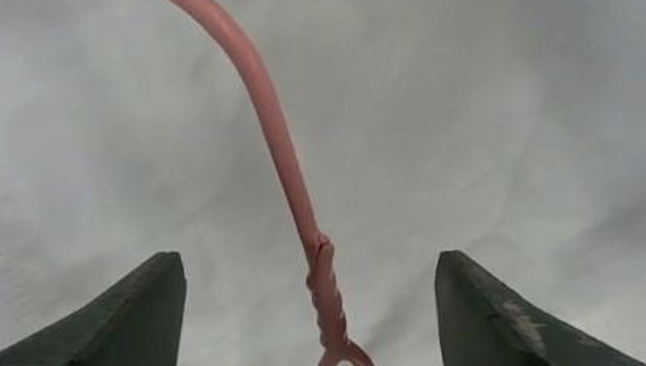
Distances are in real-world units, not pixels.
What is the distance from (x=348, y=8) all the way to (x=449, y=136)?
5.7 centimetres

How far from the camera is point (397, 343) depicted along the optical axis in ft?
0.81

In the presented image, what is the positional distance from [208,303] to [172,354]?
10.7cm

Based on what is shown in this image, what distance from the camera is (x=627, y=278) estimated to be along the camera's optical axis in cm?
25.3

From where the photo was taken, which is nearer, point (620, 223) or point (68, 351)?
point (68, 351)

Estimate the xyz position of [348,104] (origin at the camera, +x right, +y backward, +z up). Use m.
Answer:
(0.009, -0.238, 0.027)

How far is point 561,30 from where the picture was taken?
242 mm

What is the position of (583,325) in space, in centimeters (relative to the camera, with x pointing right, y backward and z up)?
(9.9, -25.8, -5.4)

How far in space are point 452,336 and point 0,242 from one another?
17.1 cm

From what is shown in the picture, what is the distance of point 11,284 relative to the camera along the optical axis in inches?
9.22

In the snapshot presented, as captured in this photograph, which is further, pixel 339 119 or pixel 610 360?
pixel 339 119

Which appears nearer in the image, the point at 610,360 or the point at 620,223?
the point at 610,360

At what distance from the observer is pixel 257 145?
237 millimetres

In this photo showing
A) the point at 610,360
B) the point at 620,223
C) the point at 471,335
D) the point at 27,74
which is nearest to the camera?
the point at 610,360

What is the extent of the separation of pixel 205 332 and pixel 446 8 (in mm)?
142

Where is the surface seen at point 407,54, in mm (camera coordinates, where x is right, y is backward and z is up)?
(29, -238, 45)

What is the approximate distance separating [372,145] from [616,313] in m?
0.11

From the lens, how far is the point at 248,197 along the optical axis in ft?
0.78

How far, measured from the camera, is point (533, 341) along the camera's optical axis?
0.305 feet

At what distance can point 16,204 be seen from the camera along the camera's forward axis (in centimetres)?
23.1

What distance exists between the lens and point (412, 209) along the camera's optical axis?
244 mm

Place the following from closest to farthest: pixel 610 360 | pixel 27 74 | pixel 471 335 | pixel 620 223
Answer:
1. pixel 610 360
2. pixel 471 335
3. pixel 27 74
4. pixel 620 223

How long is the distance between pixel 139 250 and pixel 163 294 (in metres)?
0.12
